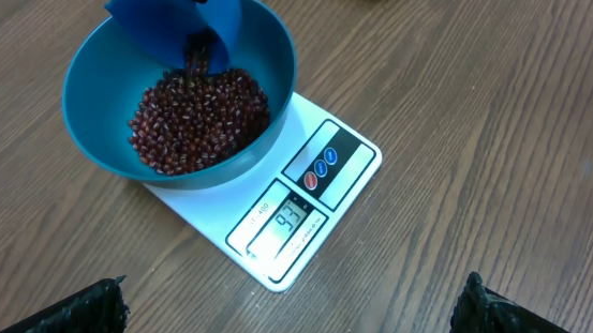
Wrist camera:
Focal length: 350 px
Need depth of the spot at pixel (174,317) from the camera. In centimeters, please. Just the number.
27.2
